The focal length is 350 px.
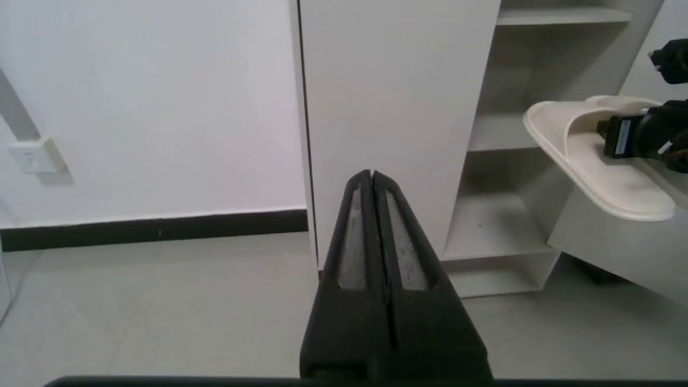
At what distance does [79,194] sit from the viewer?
75.1 centimetres

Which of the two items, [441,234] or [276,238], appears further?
[276,238]

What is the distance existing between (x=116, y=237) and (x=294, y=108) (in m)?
0.52

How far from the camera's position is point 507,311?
73.9 centimetres

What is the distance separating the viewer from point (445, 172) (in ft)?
1.76

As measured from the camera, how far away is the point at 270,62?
648mm

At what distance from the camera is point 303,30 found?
393 mm

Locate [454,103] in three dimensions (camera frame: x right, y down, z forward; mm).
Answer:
(152, -126, 470)

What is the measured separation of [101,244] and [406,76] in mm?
794

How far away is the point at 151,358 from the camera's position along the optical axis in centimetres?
63.6

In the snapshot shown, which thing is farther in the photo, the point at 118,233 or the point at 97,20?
the point at 118,233

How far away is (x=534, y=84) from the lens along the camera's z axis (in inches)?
26.83

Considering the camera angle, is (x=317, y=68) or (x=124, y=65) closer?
(x=317, y=68)

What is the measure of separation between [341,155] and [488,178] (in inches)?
18.26

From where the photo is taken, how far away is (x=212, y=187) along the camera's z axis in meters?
0.78

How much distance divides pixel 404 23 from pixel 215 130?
0.46 metres

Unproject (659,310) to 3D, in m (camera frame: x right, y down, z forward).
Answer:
(0.696, 0.248, 0.747)

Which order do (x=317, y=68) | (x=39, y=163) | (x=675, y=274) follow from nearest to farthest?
(x=317, y=68)
(x=675, y=274)
(x=39, y=163)

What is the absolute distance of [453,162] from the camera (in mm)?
526

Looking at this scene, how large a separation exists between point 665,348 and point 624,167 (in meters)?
0.60

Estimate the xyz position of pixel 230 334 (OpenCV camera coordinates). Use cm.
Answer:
(-21.6, 26.8, 67.3)

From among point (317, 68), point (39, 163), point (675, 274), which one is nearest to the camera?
point (317, 68)

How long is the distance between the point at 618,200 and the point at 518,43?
457 mm
